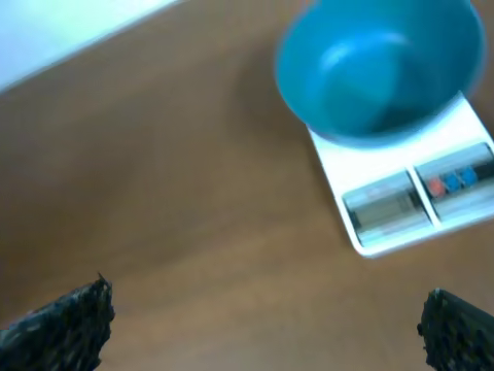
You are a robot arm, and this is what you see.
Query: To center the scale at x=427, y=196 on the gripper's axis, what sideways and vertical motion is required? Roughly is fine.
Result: 14 cm to the right and 7 cm down.
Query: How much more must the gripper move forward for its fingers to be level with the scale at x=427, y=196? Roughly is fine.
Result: 20 cm.
